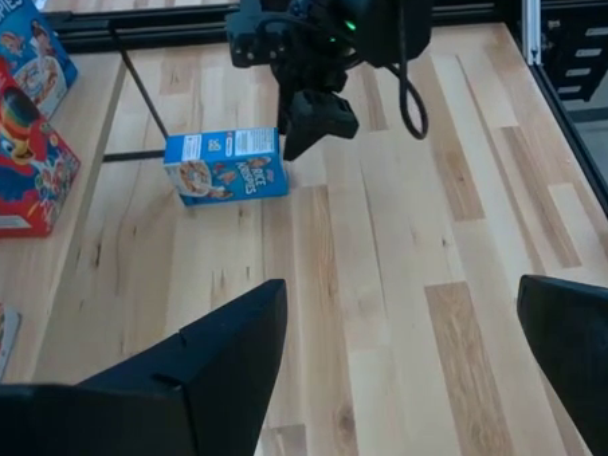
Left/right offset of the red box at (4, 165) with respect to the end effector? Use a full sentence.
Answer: Measured sideways from the fingers, the position of the red box at (4, 165) is 23.6 centimeters to the left.
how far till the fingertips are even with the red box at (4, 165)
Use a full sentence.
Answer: In the gripper's forward direction, the gap from the tips to the red box at (4, 165) measures 16.9 centimeters.
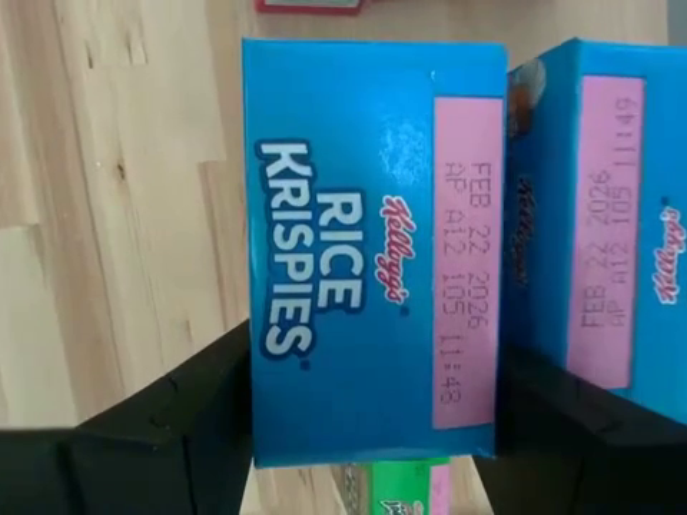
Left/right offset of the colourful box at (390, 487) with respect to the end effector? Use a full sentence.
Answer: Measured sideways from the fingers, the position of the colourful box at (390, 487) is 3.0 centimeters to the right.
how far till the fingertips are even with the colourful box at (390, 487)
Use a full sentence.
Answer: In the gripper's forward direction, the gap from the tips to the colourful box at (390, 487) measures 8.6 centimeters.
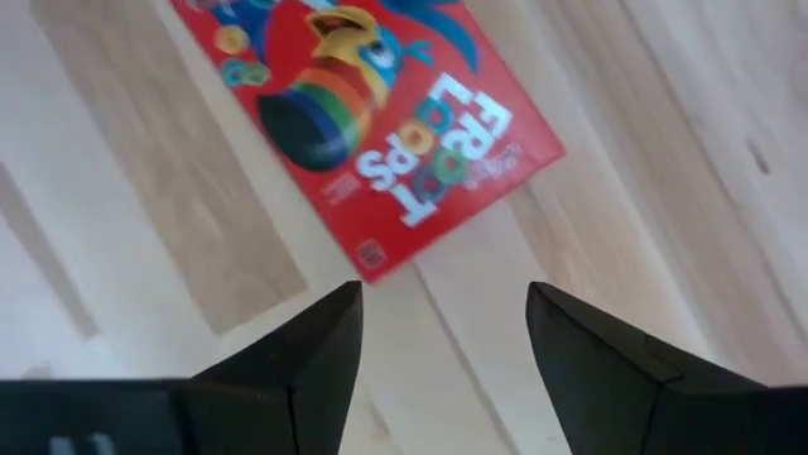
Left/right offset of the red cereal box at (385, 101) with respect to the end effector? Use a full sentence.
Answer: Measured sideways from the fingers, the position of the red cereal box is 1.7 centimeters to the left.
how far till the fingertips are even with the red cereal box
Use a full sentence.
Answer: In the gripper's forward direction, the gap from the tips to the red cereal box measures 3.4 centimeters.
